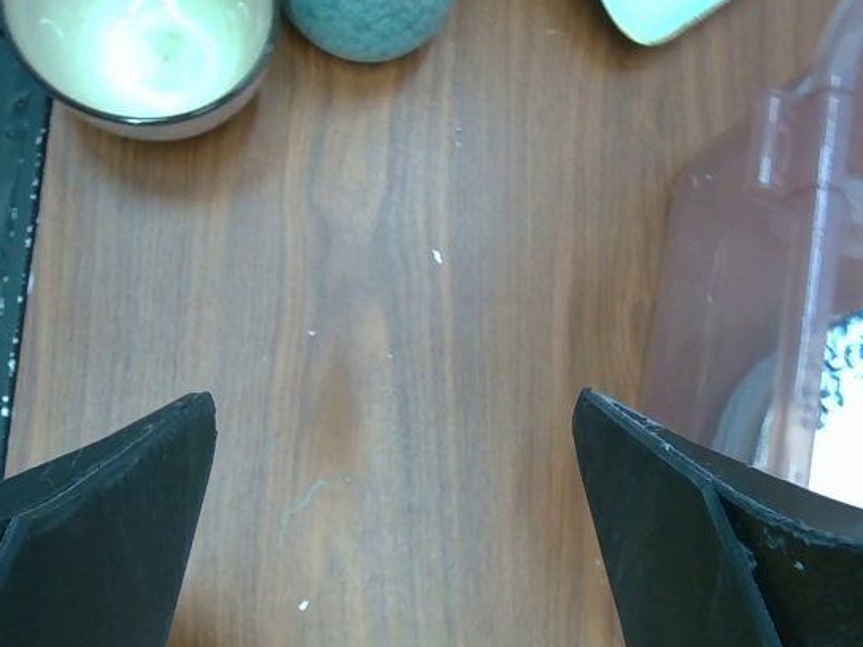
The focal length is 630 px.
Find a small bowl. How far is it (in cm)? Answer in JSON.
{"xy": [151, 34], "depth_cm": 34.9}
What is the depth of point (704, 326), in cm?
40.2
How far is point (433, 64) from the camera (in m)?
0.393
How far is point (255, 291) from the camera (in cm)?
35.8
